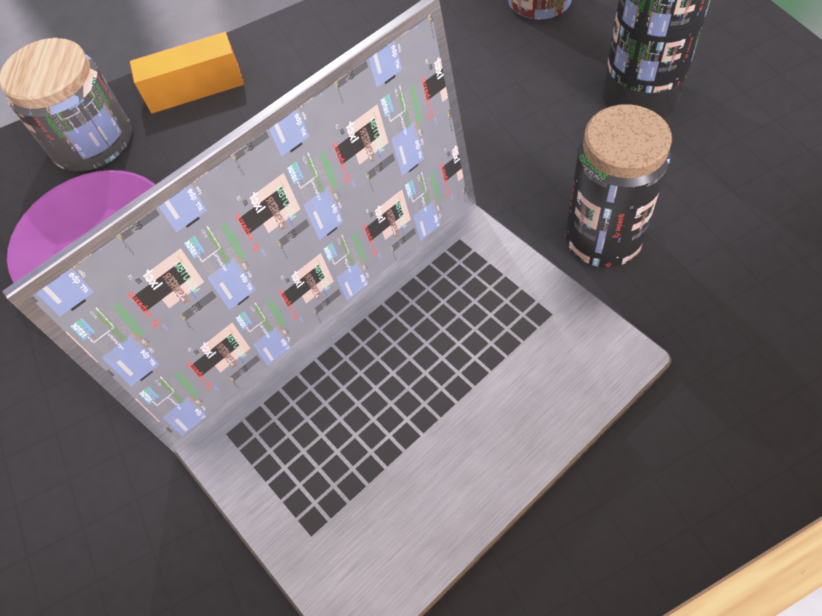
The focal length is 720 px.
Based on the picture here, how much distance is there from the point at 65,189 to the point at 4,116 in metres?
1.294

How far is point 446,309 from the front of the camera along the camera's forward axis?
24.33 inches

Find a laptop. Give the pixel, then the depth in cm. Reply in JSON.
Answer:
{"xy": [347, 334], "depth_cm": 61.5}

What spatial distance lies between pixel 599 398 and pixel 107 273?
368 mm

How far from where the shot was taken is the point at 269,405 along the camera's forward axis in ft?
1.934

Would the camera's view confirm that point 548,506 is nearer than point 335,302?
Yes

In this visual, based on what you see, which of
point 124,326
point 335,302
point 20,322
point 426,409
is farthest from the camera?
point 20,322

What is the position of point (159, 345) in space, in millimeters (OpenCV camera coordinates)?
(-177, 26, 508)

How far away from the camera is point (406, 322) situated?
616 millimetres

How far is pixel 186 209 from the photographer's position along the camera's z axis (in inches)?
18.18

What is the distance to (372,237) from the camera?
59.9 centimetres

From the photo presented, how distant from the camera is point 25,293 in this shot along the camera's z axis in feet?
1.377

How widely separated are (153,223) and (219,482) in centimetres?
21.9

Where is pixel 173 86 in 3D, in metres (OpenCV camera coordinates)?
(-0.253, -0.236, 0.769)

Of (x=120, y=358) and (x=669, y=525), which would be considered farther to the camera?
(x=669, y=525)

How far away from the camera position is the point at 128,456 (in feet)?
1.945

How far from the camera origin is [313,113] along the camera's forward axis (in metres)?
0.489

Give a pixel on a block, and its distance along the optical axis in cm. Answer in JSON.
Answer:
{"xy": [187, 73], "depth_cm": 76.1}

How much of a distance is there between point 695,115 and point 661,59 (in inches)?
3.71
